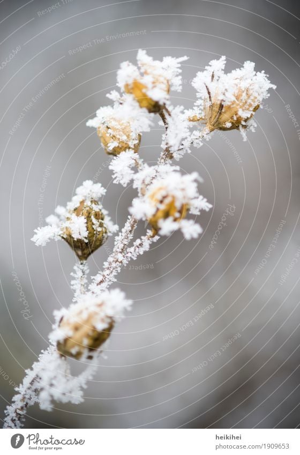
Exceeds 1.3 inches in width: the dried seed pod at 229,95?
No.
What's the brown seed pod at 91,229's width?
0.3 inches.
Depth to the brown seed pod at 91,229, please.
2.7 inches.
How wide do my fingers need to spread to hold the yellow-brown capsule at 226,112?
0.3 inches.
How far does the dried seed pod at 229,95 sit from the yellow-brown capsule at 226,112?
0.1 inches.
